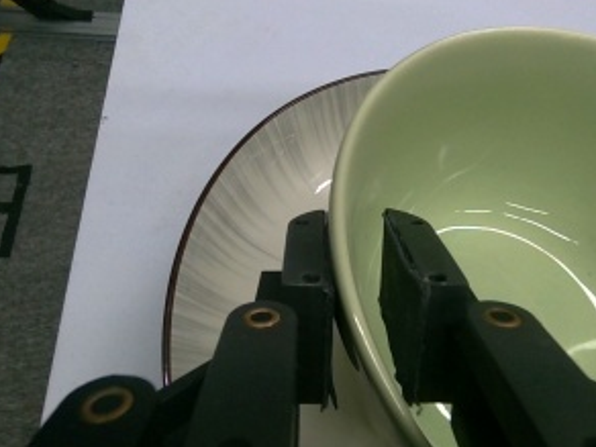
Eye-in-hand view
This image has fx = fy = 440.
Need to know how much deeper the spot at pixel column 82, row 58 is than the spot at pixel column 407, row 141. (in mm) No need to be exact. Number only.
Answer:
894
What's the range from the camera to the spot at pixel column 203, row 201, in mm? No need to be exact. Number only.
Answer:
118
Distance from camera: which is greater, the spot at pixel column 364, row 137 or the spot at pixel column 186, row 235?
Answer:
spot at pixel column 186, row 235
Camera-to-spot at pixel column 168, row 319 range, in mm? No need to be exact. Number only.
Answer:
102
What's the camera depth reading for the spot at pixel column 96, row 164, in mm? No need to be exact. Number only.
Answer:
158
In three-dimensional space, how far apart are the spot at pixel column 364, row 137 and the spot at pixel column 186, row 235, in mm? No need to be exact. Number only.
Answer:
53
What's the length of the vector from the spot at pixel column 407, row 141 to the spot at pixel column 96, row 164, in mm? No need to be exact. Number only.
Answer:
111
